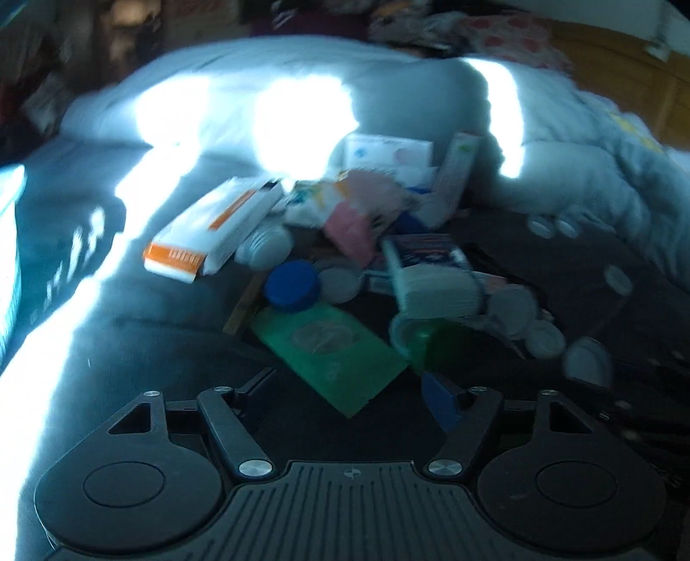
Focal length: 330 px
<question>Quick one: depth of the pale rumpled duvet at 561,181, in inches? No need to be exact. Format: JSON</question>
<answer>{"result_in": 14}</answer>
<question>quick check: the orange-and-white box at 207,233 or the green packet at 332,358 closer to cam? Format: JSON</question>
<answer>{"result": "green packet"}</answer>
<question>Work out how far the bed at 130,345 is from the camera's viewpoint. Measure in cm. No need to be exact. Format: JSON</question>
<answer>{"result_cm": 17}</answer>
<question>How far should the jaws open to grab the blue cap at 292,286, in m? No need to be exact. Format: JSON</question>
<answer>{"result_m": 0.04}</answer>
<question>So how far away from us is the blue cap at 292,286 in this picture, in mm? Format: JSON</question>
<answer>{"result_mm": 212}</answer>
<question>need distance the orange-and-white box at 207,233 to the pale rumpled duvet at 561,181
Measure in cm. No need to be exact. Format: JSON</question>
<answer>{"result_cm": 43}</answer>
